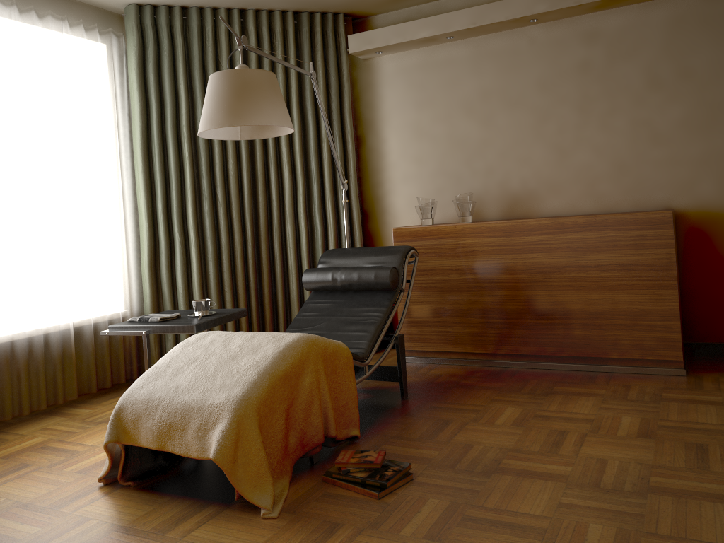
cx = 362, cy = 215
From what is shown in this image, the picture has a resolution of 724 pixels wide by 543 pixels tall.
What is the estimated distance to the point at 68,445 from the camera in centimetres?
294

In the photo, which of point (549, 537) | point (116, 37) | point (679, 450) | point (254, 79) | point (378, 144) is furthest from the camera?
point (378, 144)

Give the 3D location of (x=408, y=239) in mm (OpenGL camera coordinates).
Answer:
(304, -158, -4099)

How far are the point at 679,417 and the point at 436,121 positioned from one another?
2.46 m

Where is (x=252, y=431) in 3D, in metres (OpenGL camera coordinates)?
(-0.38, -0.75, -2.16)

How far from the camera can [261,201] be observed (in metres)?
4.35

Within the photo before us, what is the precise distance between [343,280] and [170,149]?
5.12 feet

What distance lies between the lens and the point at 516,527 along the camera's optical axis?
6.23 ft

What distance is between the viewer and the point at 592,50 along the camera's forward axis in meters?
3.95

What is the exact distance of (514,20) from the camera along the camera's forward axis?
3.98m

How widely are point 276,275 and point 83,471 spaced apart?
78.8 inches

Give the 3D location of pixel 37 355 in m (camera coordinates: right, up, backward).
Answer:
(-1.80, -0.78, -3.46)

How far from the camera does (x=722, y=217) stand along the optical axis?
12.0 feet

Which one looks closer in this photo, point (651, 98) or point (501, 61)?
point (651, 98)

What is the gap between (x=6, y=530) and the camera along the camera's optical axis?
2.12m

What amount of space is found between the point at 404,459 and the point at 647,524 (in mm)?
932

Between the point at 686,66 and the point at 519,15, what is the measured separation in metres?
1.03

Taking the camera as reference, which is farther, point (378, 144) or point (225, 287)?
point (378, 144)

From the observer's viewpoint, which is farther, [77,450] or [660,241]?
[660,241]

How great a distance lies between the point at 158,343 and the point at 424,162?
2.21m

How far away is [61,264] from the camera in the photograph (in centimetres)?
363

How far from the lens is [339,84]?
4600mm

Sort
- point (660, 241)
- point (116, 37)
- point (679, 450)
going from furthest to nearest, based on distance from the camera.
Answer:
point (116, 37) > point (660, 241) > point (679, 450)
